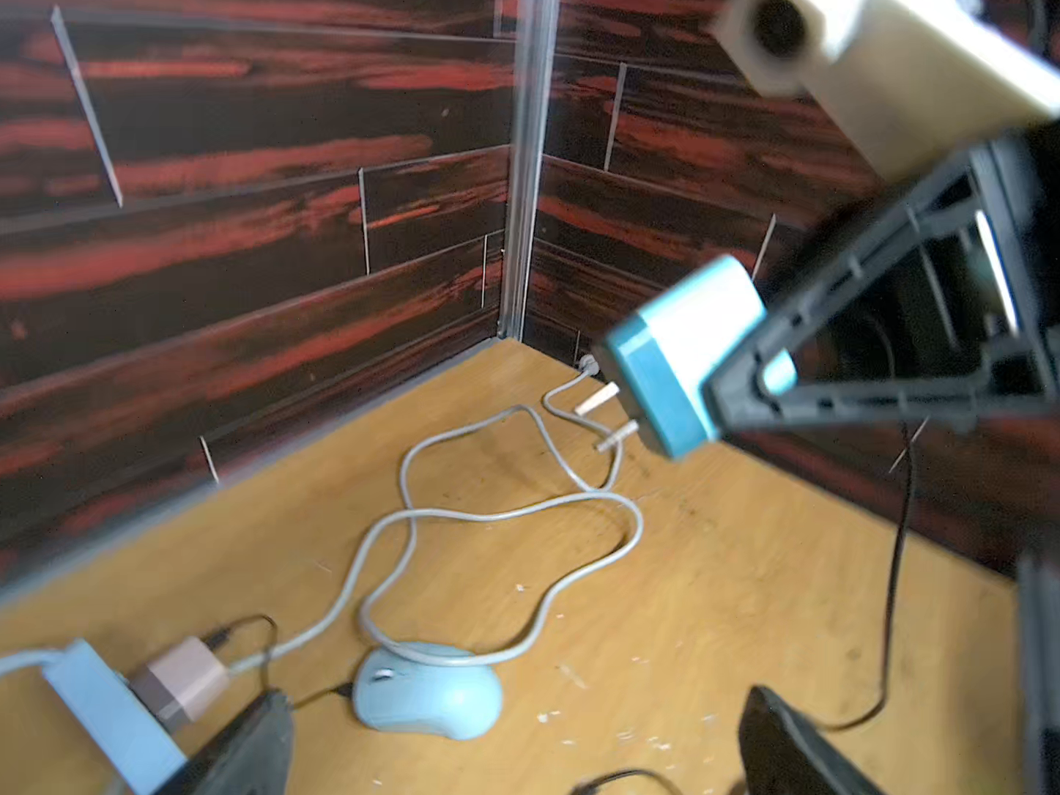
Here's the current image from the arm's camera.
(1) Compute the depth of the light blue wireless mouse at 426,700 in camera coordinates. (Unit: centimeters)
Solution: Roughly 34.7 centimeters from the viewpoint.
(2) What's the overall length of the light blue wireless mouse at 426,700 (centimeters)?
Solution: It's about 11.2 centimeters long.
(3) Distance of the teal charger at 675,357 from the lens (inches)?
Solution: Roughly 5.3 inches from the viewpoint.
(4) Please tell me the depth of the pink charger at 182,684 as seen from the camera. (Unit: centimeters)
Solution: Approximately 33.2 centimeters.
